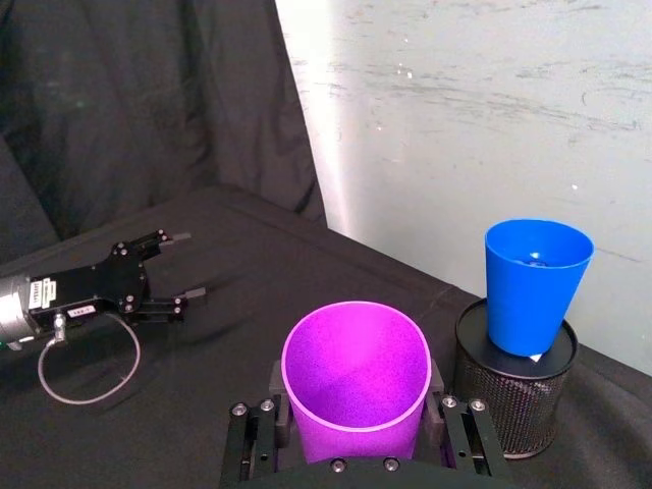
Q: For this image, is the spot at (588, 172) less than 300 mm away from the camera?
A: No.
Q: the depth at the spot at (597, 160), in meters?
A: 0.559 m.
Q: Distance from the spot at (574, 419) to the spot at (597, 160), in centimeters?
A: 38.9 cm.
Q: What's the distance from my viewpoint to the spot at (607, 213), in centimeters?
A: 57.8 cm.
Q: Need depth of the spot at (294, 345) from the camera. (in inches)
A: 6.1 in.
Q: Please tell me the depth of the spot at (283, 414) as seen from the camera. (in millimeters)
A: 140 mm.
